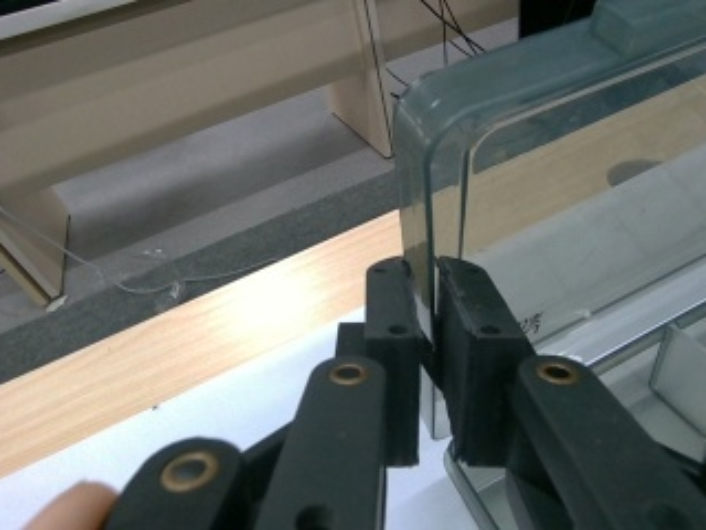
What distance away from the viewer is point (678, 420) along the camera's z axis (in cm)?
18.5

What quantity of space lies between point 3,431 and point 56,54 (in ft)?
3.977

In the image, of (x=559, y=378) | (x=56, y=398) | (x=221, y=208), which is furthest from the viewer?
(x=221, y=208)

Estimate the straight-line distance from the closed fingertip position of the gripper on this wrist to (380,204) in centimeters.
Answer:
146.4

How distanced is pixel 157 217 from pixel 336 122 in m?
0.844

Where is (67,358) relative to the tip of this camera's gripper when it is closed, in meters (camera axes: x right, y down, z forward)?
(-0.208, 0.055, 0.220)

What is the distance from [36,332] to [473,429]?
1.631 metres

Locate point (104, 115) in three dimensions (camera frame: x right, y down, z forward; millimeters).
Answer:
(-670, -404, 1338)

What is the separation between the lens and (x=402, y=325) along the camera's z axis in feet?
0.273

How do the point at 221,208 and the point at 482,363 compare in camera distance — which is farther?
the point at 221,208

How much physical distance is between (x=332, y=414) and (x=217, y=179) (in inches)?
77.87

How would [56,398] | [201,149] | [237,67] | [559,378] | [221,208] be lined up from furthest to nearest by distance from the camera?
[201,149], [221,208], [237,67], [56,398], [559,378]

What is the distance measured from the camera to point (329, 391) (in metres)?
0.067

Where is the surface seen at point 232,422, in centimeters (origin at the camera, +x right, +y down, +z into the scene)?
(-5.8, 7.7, 23.8)

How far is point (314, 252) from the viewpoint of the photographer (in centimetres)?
35.8

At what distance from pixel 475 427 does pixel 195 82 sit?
1.481 m

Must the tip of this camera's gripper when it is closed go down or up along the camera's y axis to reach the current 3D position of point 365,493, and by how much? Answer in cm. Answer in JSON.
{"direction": "down", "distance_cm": 1.6}

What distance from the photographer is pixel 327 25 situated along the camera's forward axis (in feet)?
4.658

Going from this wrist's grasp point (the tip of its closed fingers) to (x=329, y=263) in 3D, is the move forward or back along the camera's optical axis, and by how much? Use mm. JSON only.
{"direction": "forward", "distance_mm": 233}

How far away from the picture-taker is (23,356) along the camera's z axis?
1348 mm

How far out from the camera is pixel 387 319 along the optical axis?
0.281 ft

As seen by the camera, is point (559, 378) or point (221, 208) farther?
point (221, 208)

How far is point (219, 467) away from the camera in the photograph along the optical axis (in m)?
0.058

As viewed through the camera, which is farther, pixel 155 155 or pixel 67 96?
pixel 155 155

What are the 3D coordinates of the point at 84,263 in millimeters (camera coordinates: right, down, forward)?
(-879, -3, 1629)

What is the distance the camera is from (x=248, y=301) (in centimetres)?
33.4
